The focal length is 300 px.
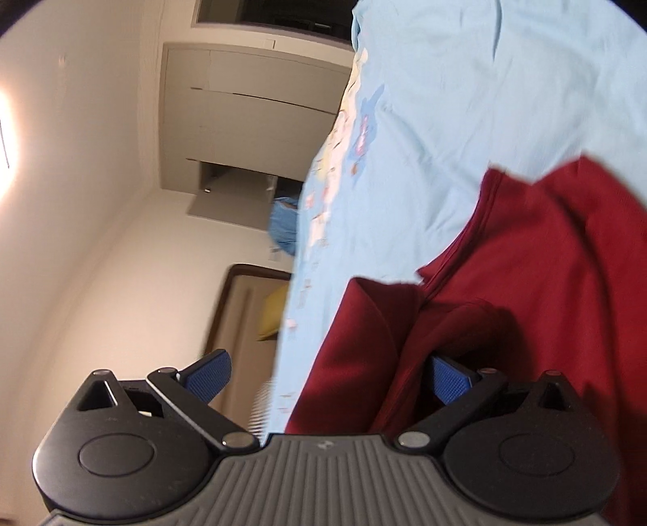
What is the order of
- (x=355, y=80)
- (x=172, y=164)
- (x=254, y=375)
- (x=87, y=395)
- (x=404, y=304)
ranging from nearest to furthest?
(x=87, y=395), (x=404, y=304), (x=355, y=80), (x=254, y=375), (x=172, y=164)

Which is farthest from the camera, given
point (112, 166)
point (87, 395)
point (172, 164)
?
point (172, 164)

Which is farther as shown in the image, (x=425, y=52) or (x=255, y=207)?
(x=255, y=207)

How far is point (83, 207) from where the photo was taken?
2.098 m

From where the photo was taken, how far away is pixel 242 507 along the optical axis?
0.128 ft

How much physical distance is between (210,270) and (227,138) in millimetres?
1394

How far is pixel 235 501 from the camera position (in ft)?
0.132

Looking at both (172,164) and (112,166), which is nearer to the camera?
(112,166)

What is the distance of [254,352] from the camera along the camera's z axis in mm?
2060

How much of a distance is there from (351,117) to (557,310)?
3.421 ft

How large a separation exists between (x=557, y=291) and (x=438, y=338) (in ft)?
0.232

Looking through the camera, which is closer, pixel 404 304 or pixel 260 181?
pixel 404 304

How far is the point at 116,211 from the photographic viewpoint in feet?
8.935

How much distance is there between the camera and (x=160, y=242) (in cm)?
276.2

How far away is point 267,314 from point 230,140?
1920 mm

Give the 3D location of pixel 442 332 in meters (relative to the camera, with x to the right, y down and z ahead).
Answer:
(0.050, 0.022, 0.122)

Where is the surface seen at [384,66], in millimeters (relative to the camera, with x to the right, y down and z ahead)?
(130, -482, 537)

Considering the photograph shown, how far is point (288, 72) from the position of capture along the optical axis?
2.250 meters

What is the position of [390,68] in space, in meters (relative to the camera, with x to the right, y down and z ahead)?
(0.133, -0.441, 0.495)

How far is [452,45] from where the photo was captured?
0.255 metres

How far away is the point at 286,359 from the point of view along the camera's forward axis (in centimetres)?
117.9

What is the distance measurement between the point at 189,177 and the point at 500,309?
3.669m
